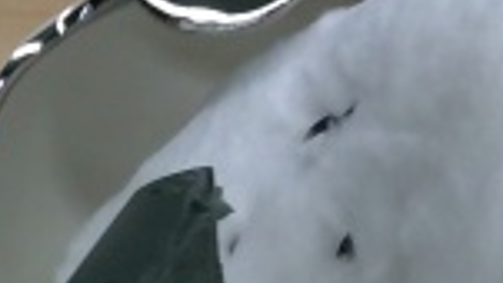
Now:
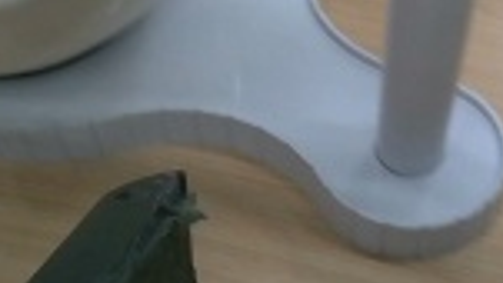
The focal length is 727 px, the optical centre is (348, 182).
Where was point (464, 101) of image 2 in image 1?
out of view
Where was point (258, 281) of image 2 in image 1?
out of view
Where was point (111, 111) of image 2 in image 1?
out of view
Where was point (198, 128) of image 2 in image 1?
out of view
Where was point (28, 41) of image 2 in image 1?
out of view
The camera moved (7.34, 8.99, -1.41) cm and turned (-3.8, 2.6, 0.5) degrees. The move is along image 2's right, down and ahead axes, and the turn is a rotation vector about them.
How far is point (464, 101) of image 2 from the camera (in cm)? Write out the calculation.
Same point in image 1: out of view, so can't triangulate
Depth by eye ≈ 22.0 cm
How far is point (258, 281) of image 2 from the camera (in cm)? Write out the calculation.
Same point in image 1: out of view, so can't triangulate
Depth by eye ≈ 19.8 cm
